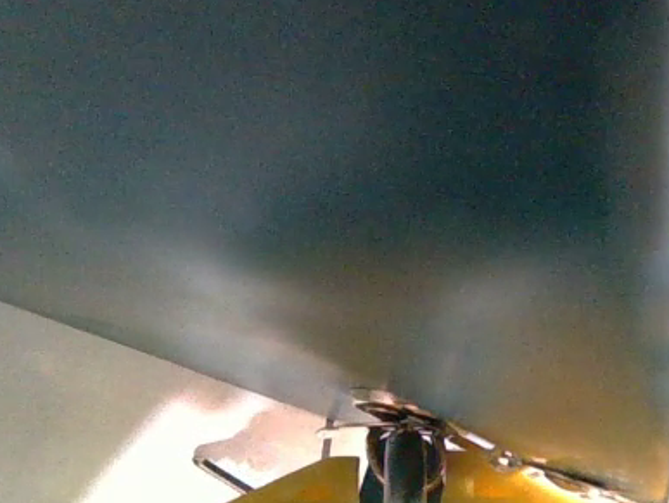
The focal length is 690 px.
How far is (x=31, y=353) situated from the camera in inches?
3.44

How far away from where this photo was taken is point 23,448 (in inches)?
3.46

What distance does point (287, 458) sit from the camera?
145 mm

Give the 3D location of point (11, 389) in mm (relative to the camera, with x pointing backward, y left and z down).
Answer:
(-85, 39, 17)

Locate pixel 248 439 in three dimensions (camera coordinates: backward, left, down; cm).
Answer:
(-13.1, 1.6, 3.6)

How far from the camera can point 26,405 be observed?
88 mm

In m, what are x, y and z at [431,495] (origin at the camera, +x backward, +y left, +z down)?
(-0.078, -0.011, 0.028)

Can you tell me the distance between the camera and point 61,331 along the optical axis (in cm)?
9.1

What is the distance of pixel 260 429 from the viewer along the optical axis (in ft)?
0.44

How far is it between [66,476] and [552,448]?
0.210 feet

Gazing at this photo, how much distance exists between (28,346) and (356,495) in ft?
0.14

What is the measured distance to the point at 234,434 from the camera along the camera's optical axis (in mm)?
127

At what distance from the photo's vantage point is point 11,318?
85mm

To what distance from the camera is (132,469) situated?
105 mm
